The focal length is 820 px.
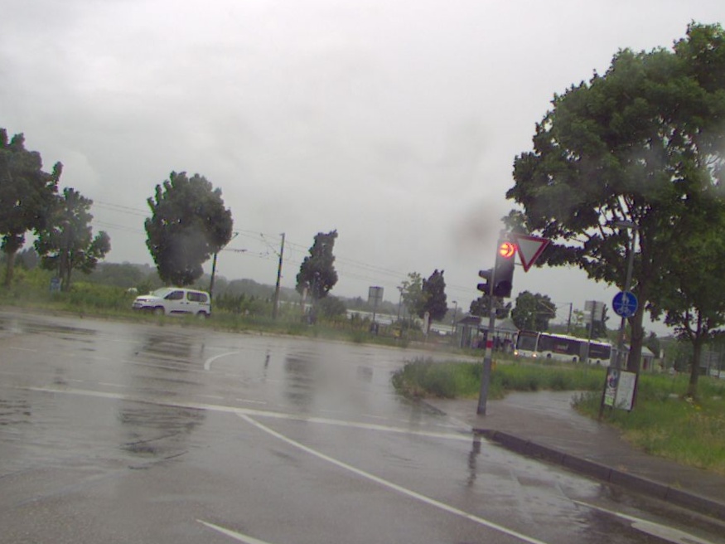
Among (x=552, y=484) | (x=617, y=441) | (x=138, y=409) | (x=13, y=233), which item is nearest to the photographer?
(x=552, y=484)

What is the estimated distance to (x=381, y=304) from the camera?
66.5m

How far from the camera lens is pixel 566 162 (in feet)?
70.5

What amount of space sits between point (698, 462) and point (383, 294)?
54.3 meters

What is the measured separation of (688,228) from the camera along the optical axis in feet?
66.9

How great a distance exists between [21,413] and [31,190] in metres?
41.5

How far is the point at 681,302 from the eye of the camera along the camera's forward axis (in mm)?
27333

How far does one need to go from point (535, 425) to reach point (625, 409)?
13.7 ft

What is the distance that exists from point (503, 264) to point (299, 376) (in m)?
6.24

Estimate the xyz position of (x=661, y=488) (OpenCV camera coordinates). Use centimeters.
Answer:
(371, 257, 984)

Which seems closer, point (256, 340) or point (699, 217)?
point (699, 217)

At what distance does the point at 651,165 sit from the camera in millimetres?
20923

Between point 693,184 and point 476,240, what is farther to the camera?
point 693,184

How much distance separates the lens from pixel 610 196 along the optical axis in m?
21.4

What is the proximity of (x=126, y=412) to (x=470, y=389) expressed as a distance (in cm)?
1163

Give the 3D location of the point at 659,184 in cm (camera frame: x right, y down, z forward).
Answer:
(694, -197, 1889)

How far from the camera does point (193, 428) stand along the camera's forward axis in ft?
32.6

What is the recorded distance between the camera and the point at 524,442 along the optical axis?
12.6 m

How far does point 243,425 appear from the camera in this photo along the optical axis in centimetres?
1090

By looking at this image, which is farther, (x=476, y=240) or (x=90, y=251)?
(x=90, y=251)

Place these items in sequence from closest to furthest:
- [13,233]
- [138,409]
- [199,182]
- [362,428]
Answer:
[138,409]
[362,428]
[13,233]
[199,182]

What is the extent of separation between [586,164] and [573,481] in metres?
11.0

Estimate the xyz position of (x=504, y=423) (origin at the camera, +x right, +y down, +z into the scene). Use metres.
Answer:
(2.72, 2.79, 15.46)
